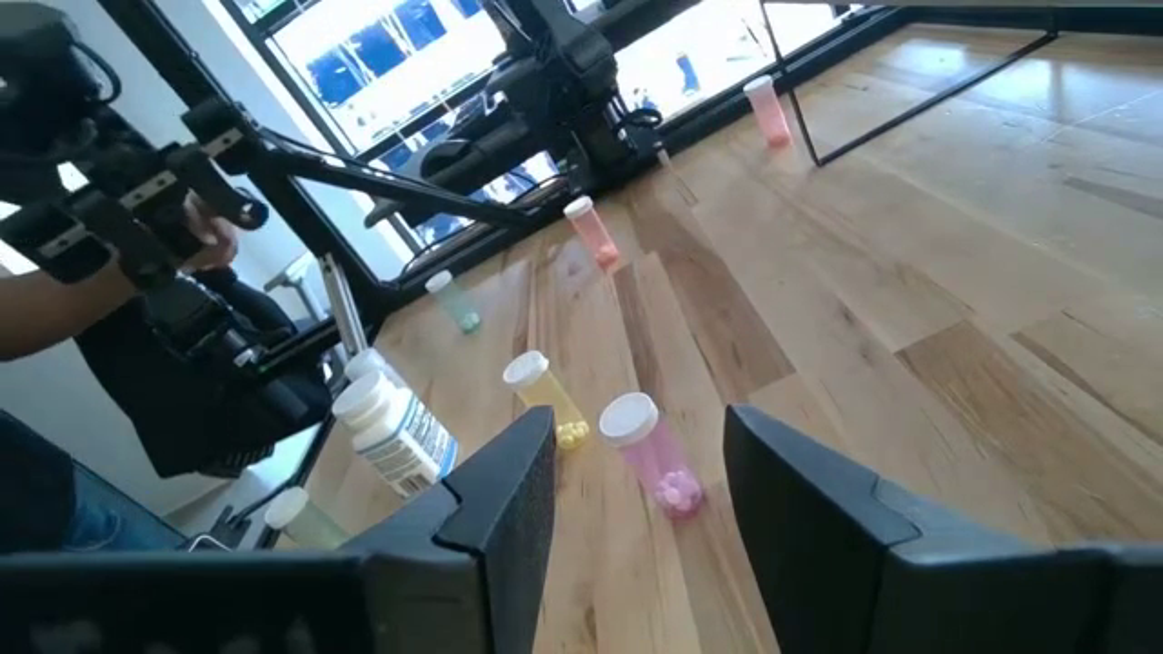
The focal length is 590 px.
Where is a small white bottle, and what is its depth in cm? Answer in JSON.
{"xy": [406, 444], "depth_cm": 37.2}
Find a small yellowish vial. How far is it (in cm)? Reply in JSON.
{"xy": [531, 380], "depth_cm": 33.5}
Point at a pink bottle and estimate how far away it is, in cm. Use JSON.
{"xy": [631, 426], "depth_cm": 25.3}
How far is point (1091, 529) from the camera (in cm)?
19.4
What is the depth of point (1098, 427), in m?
0.218
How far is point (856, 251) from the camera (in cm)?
37.5
